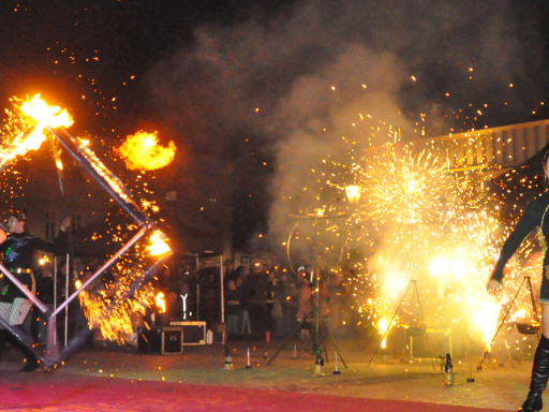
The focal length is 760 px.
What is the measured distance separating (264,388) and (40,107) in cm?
620

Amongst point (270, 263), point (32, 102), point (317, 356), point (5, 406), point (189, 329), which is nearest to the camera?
point (5, 406)

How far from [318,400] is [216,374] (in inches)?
113

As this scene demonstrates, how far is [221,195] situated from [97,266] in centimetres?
859

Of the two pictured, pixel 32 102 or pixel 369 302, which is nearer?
pixel 32 102

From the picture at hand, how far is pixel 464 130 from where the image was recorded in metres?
18.9

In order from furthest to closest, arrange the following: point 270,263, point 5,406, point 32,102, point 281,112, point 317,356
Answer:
point 270,263, point 281,112, point 32,102, point 317,356, point 5,406

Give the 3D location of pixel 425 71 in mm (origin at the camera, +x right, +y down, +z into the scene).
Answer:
(3316, -2958, 17428)

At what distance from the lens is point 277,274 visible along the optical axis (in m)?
22.5

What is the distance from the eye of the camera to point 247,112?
20.5m

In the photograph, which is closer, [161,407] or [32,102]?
[161,407]

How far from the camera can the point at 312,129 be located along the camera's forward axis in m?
20.4

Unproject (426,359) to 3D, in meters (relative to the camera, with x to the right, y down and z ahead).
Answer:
(2.51, 2.56, 12.65)

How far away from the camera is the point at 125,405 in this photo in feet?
22.3

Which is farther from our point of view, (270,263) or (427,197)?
(270,263)

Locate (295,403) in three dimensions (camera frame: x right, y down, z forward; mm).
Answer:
(196, 1846, 7011)

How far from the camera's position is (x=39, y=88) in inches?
584

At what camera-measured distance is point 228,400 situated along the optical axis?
7186mm

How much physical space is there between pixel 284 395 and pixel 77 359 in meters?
6.02

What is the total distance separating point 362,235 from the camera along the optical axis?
18.3 metres

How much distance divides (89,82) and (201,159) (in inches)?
456

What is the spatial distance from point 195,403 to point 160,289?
1034cm

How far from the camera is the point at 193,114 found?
65.9ft
